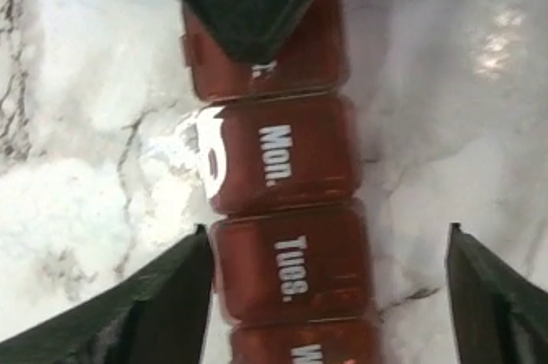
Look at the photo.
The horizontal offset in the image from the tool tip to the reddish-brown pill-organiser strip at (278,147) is 0.5 in left.
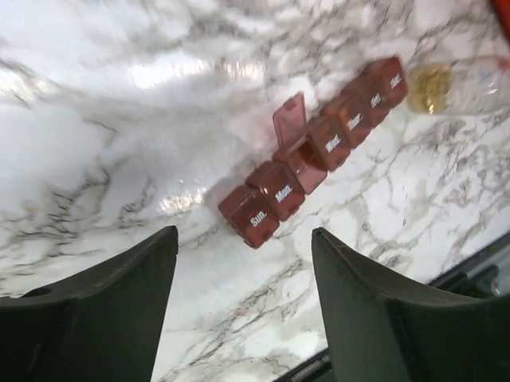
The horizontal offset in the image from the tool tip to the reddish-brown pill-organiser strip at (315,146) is 2.0 in right.
